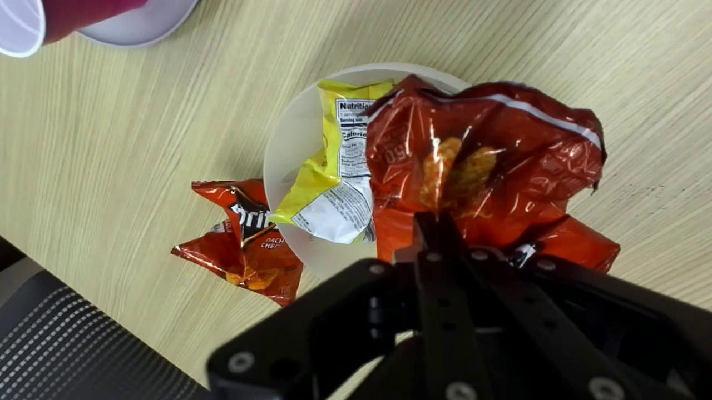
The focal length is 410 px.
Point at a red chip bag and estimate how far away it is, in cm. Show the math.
Location: (485, 153)
Edge pixels: (369, 166), (600, 176)
Size in the image = √((600 - 369)² + (176 - 166)²) = 231 px
Physical size ≈ 8.8 cm
Distance from the camera = focal length × physical size / size in the image = 410 × 8.8 / 231 = 15.6 cm
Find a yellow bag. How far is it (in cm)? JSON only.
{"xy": [327, 203], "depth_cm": 30.9}
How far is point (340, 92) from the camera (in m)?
0.26
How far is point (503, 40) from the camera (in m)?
0.29
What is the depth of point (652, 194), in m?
0.31
